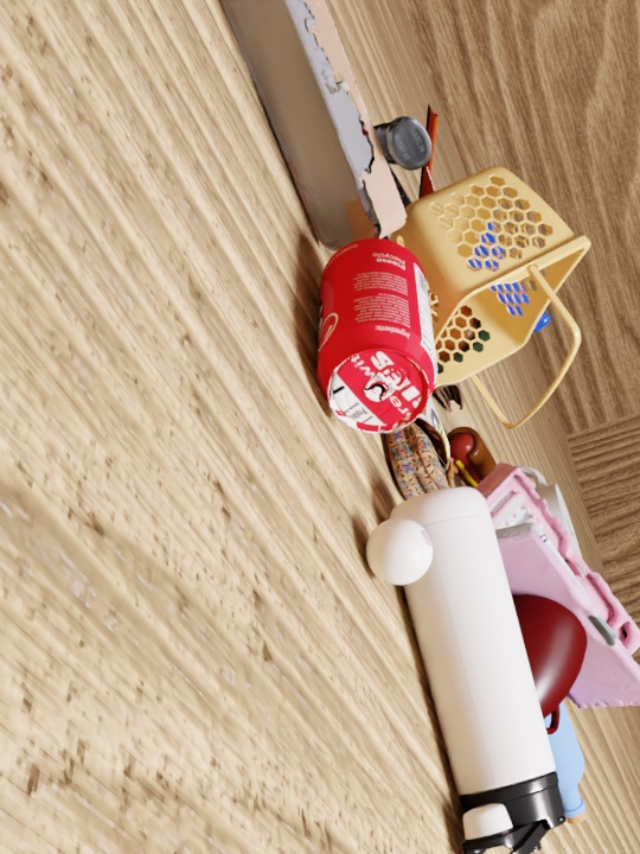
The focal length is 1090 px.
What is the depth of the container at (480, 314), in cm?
87.2
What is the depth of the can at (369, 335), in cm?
71.2
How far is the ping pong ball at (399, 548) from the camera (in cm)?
65.2
